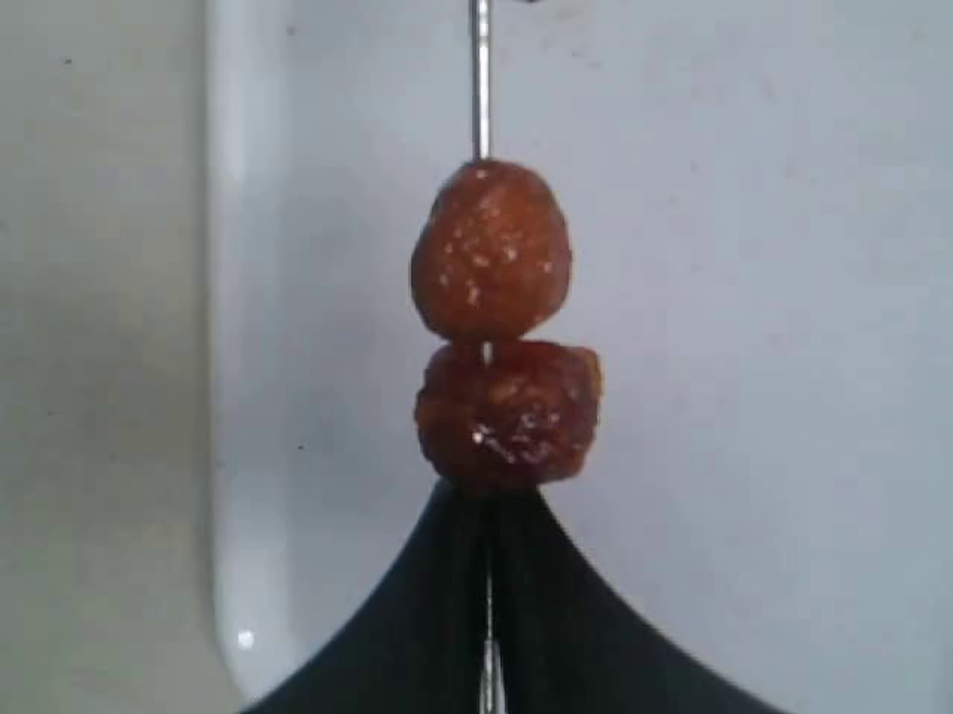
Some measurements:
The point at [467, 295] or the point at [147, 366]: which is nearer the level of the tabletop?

the point at [147, 366]

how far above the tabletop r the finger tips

4.1 centimetres

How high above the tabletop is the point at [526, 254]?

5.1 centimetres

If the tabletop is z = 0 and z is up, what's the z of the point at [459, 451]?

5.7 centimetres

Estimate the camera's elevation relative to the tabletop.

14.2 centimetres

